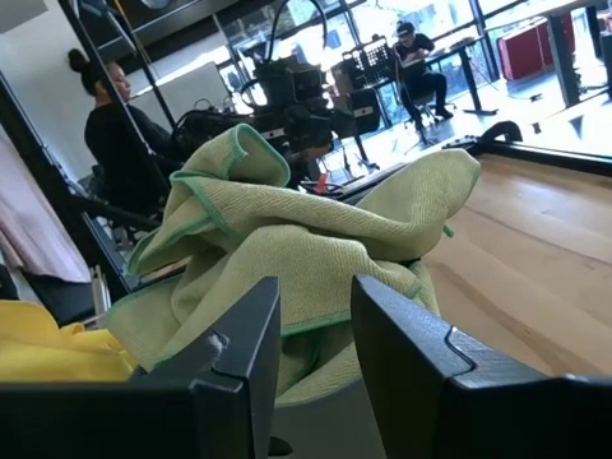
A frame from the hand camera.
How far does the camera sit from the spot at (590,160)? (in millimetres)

537 millimeters.

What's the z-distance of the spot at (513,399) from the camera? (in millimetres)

47 millimeters.

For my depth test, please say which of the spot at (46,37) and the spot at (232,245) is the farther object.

The spot at (46,37).

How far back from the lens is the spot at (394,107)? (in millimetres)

4600 millimeters.

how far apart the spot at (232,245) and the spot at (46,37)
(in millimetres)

4771 millimeters.

